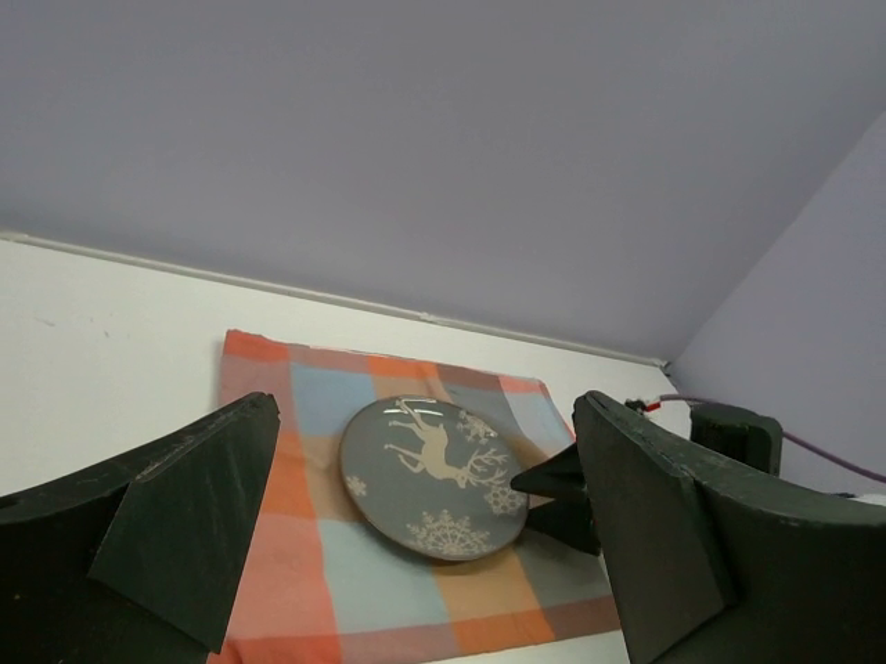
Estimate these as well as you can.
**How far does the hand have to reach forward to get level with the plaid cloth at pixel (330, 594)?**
Roughly 3.4cm.

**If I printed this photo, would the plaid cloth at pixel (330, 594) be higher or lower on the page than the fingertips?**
The plaid cloth at pixel (330, 594) is lower in the photo.

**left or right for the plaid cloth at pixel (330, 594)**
The plaid cloth at pixel (330, 594)? left.

